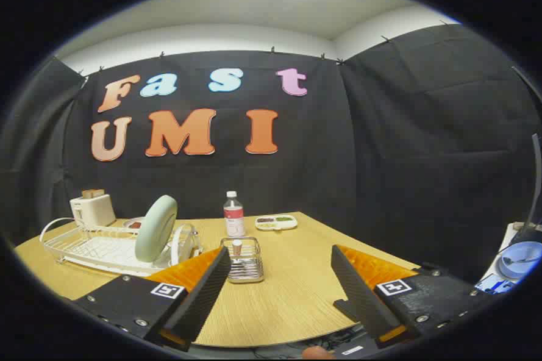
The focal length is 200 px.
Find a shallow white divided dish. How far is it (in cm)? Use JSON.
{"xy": [275, 222], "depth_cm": 74.8}
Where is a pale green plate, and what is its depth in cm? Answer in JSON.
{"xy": [155, 227], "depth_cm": 28.7}
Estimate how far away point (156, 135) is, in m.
0.821
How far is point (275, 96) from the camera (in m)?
0.946
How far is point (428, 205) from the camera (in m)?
0.658
